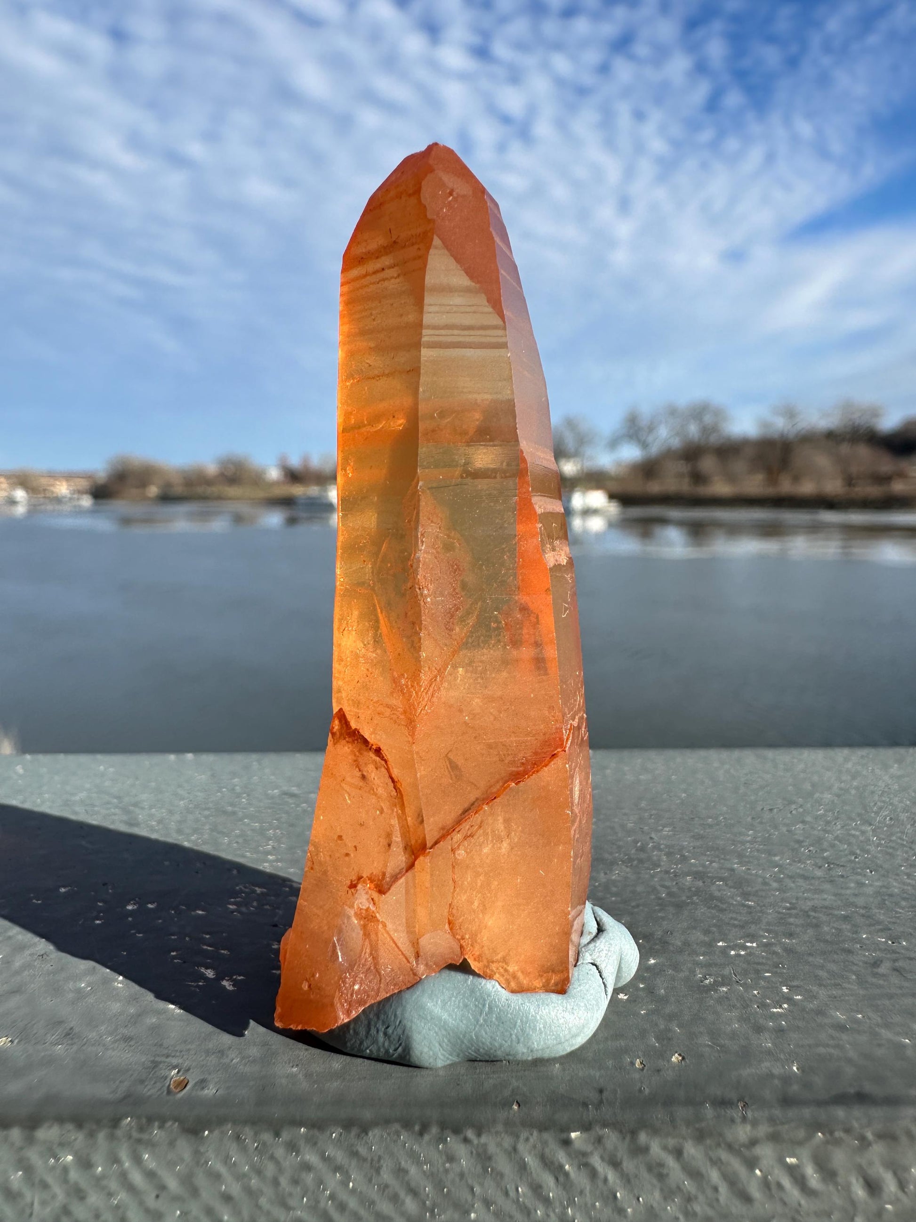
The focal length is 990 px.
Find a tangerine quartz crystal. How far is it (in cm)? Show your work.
Pixel: (441, 627)
Edges: (435, 969), (447, 150)
Span in pixels = sqrt((447 - 435)**2 + (969 - 150)**2) = 819 px
Physical span ~ 6.8 cm
Distance = focal length * physical span / span in pixels = 990 * 6.8 / 819 = 8.2 cm
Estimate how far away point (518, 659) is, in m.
0.082
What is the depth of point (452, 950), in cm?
8.3
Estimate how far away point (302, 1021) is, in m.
0.082
